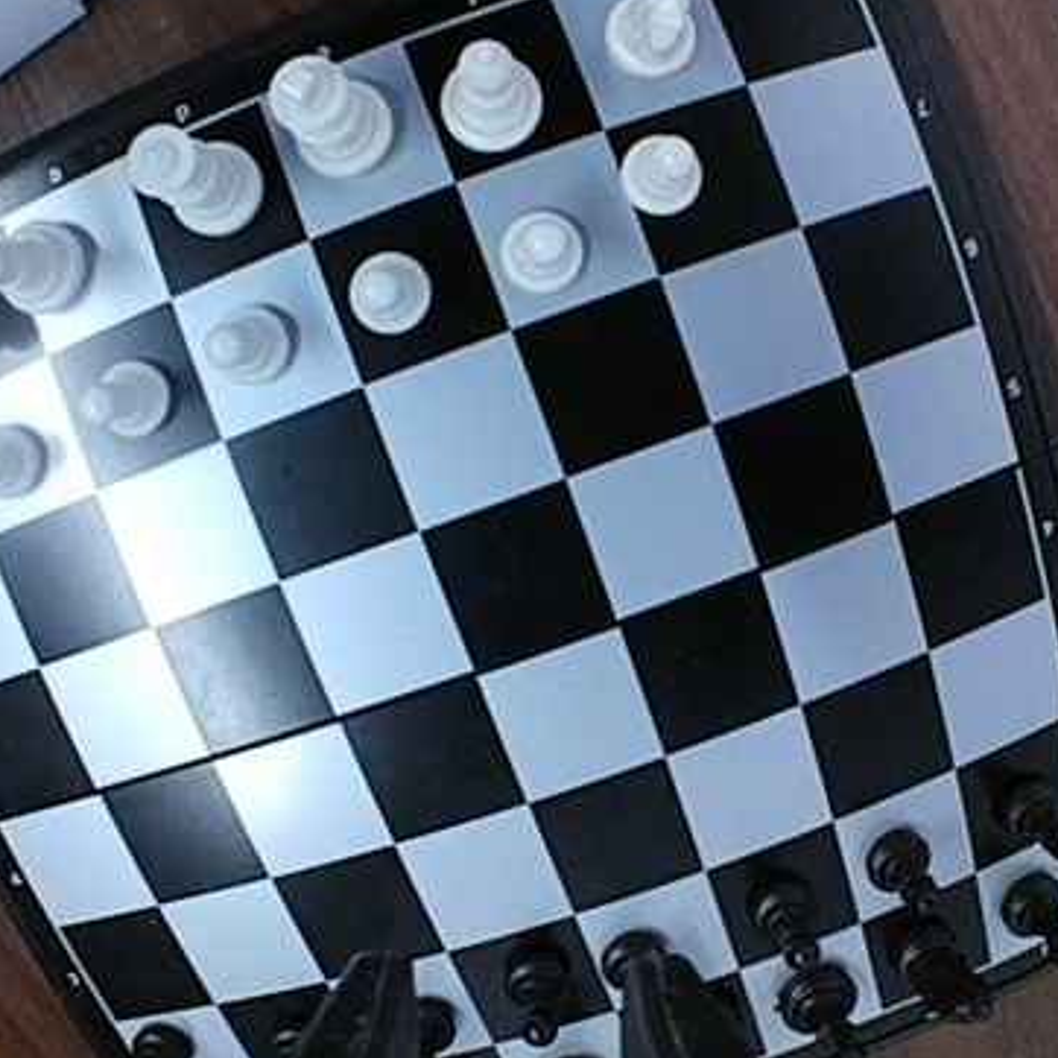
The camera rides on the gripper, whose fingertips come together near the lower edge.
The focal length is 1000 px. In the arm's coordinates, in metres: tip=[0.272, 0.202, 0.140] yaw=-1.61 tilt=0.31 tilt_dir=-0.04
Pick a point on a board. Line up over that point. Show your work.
Board: at (568, 615)
Spot straight below the gripper: (516, 683)
Error right in the picture ≈ 0.010 m
Error up in the picture ≈ 0.014 m
Picture right, in the arm's axes = (cos(yaw), sin(yaw)) = (cos(-1.61), sin(-1.61)) = (-0.039, -0.999)
Picture up, in the arm's axes = (-sin(yaw), cos(yaw)) = (0.999, -0.039)
Move = error right × picture right + error up × picture up = 0.010 × (-0.039, -0.999) + 0.014 × (0.999, -0.039) = (0.014, -0.011) m
Goal = tip + move = (0.272, 0.202) + (0.014, -0.011) = (0.286, 0.191) m
Length of the move = √(0.014² + (-0.011)²) = 0.018 m
Lined up before moving (within 0.02 m)? 0.018 < 0.02, so yes
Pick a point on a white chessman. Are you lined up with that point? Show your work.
White chessman: at (334, 115)
Spot straight below the gripper: (516, 683)
Error right in the picture ≈ -0.028 m
Error up in the picture ≈ 0.107 m
Picture right, in the arm's axes = (cos(yaw), sin(yaw)) = (cos(-1.61), sin(-1.61)) = (-0.039, -0.999)
Picture up, in the arm's axes = (-sin(yaw), cos(yaw)) = (0.999, -0.039)
Move = error right × picture right + error up × picture up = -0.028 × (-0.039, -0.999) + 0.107 × (0.999, -0.039) = (0.108, 0.024) m
Goal = tip + move = (0.272, 0.202) + (0.108, 0.024) = (0.380, 0.226) m
Length of the move = √(0.108² + 0.024²) = 0.111 m
Lined up (within 0.02 m)? 0.111 ≥ 0.02, so no
